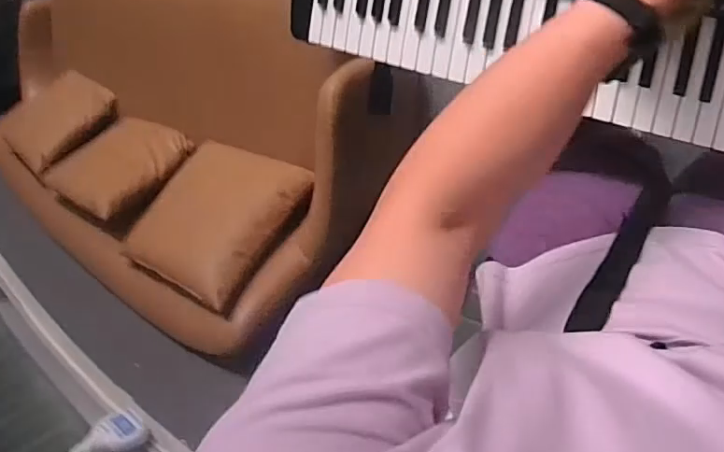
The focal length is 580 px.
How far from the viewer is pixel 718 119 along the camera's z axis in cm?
51.2

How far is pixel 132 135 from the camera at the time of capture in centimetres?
188.8

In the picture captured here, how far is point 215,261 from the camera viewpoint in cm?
130.5

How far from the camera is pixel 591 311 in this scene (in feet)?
1.471

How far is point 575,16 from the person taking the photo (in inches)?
14.36

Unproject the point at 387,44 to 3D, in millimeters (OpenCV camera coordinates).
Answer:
(28, -232, 723)

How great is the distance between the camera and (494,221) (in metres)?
0.399

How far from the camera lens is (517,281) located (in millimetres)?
578

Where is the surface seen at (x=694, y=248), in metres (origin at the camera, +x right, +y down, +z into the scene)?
(0.313, 0.032, 0.487)

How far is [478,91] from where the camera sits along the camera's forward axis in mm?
376

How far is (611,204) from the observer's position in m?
0.590
